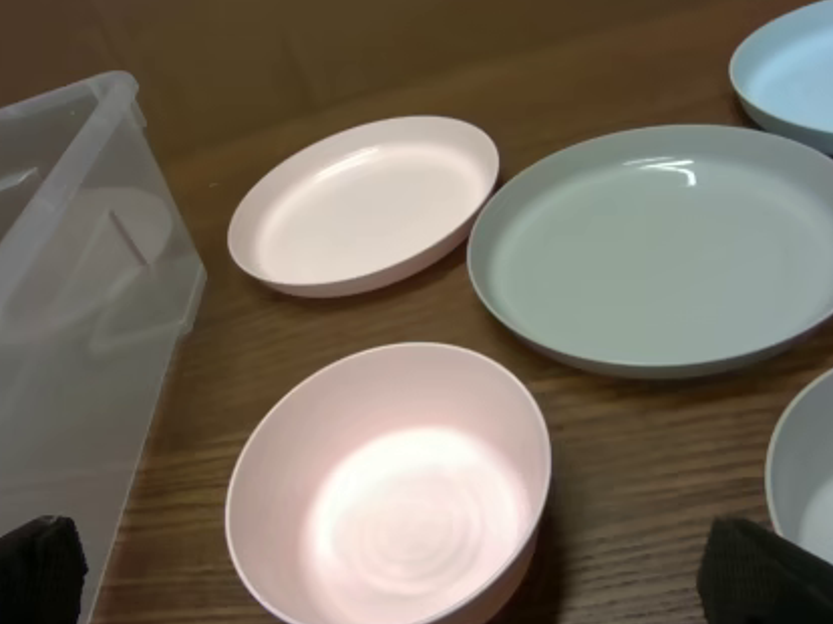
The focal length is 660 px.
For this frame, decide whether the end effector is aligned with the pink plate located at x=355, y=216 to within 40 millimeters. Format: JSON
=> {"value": false}
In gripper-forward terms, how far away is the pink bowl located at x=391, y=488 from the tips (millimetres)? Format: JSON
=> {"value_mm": 153}
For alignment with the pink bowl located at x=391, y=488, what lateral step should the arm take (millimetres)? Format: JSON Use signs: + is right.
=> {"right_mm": 3}
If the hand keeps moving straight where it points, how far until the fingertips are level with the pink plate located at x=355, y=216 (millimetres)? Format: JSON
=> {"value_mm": 368}
